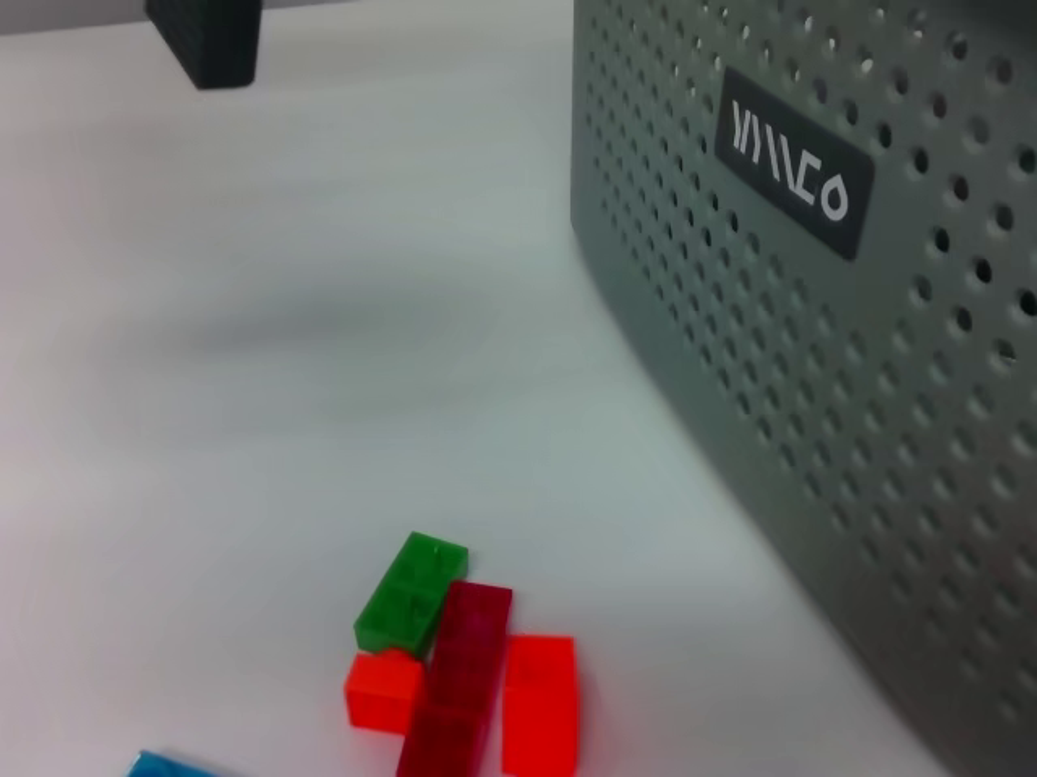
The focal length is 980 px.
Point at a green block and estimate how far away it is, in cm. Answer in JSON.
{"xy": [401, 614], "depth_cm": 23.5}
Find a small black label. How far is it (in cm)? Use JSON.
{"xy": [804, 169], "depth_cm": 20.4}
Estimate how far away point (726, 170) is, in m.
0.235
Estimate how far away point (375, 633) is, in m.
0.231
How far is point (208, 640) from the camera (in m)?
0.243
